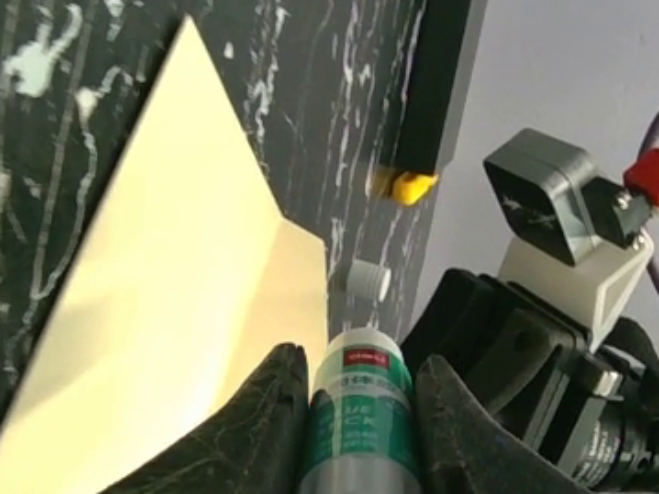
Q: How far does the black bar located at <443, 39> sit from the green-and-white glue stick located at <358, 461>?
A: Straight line: 0.413 metres.
Q: Report the point-to-point distance between the surface at <480, 412> and the surface at <259, 325>.
A: I get 0.195 metres.
Q: Tell me the distance from the viewpoint to the surface at <586, 300>.
A: Depth: 0.284 metres.
